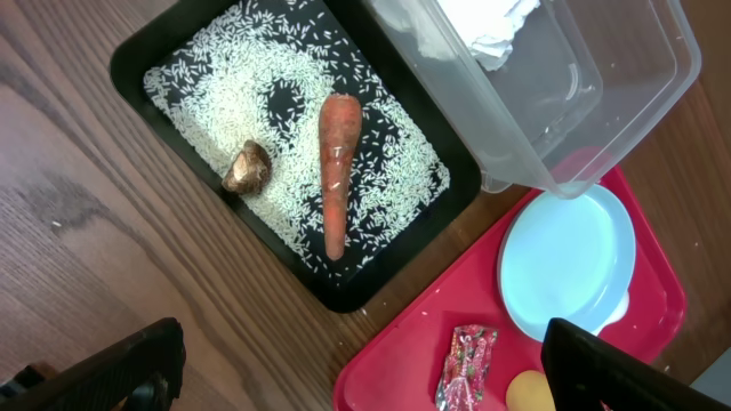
Q1. Does the direction the gripper faces take it within 5 centimeters of the carrot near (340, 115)? (Y/N)
A1. Y

Q2. How far is the red tray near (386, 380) from where the fingertips are in cm?
A2. roughly 32.4 centimeters

Q3. The carrot — how far ahead of the fingertips along the approach axis in cm?
A3. 23.4 centimeters along the approach axis.

